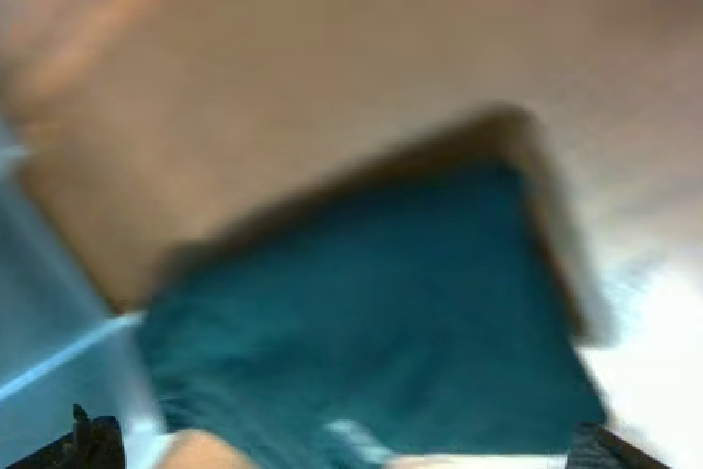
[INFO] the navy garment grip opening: 11.1 centimeters
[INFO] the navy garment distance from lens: 20.3 centimeters
